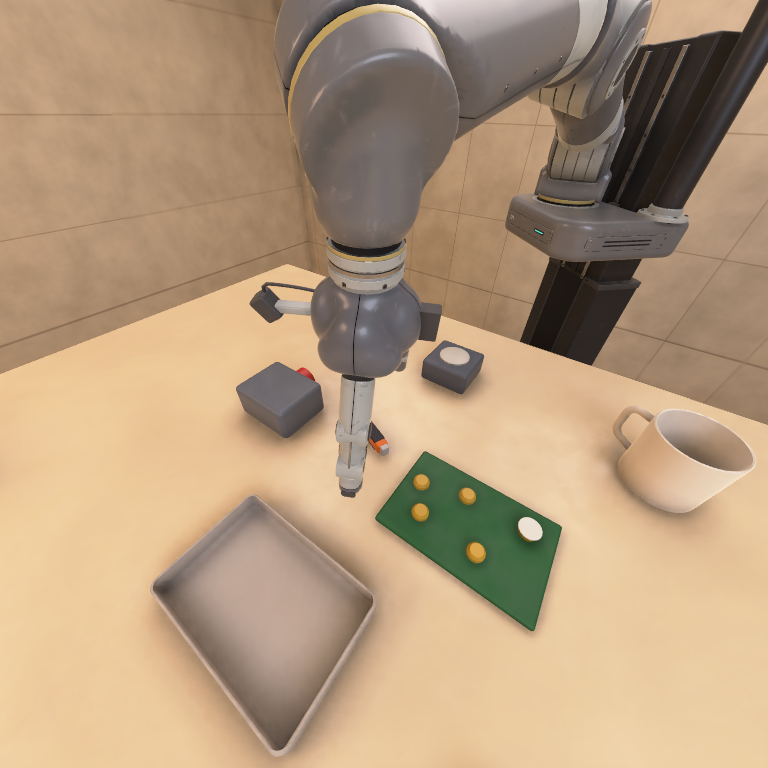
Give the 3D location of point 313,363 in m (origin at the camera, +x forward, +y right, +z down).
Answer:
(0.642, -0.145, -0.042)

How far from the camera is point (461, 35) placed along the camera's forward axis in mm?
162

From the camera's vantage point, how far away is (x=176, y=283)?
75.39 inches

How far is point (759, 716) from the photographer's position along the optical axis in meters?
0.275

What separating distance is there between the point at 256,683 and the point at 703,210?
1.964 meters

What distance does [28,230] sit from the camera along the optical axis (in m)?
1.352

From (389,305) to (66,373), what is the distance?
0.719 metres

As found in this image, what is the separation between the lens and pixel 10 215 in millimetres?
1296

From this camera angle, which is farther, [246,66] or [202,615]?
[246,66]

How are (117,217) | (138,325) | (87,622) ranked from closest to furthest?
(87,622)
(138,325)
(117,217)

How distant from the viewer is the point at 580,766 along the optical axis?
0.252 metres

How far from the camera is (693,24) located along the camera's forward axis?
3.438 feet

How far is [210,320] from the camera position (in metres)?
0.762

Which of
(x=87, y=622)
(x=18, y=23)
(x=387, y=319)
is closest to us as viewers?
(x=387, y=319)

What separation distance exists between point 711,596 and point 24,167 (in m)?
2.343

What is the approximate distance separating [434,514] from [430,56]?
409 millimetres

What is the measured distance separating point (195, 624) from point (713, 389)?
2221 millimetres

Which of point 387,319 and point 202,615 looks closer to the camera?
point 387,319

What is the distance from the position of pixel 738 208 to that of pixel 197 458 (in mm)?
1967

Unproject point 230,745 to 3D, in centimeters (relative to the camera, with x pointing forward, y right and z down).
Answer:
(25.7, -12.7, 29.8)

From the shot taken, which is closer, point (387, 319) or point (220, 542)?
point (387, 319)

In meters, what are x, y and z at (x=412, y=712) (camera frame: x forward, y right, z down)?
(0.273, 0.025, 0.288)

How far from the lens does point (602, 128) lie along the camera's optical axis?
1.676 feet
